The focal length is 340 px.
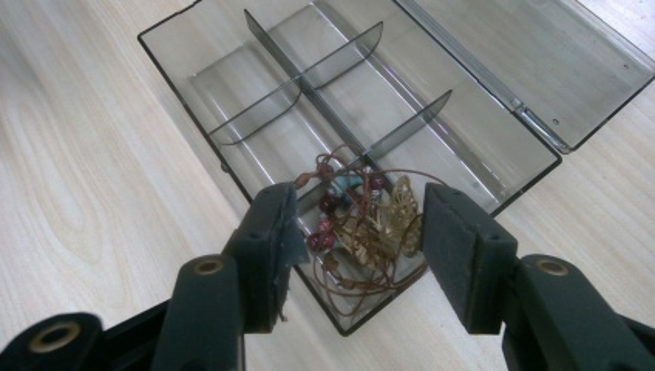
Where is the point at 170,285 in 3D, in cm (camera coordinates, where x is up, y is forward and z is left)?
(-5.4, 18.2, 8.5)

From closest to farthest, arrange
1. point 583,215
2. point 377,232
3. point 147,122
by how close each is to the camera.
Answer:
1. point 377,232
2. point 583,215
3. point 147,122

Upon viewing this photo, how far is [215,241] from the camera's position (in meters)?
0.187

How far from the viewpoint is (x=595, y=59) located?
21.0cm

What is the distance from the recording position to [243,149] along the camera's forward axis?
0.202 metres

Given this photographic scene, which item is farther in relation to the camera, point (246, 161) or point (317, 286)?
point (246, 161)

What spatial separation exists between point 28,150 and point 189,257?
5.10 inches

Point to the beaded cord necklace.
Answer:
(363, 224)

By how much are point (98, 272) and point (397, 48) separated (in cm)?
22.3

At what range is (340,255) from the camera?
0.578 ft

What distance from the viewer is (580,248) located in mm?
181

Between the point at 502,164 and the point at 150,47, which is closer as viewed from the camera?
the point at 502,164

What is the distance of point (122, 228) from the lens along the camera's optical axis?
19.2 centimetres

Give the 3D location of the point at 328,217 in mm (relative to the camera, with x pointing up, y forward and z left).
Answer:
(-16, 170, -1)

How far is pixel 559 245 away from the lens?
0.182m

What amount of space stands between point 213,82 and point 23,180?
0.129m

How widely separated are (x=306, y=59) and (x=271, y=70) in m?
0.024

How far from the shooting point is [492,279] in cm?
7.1

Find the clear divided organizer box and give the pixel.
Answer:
[234,93]
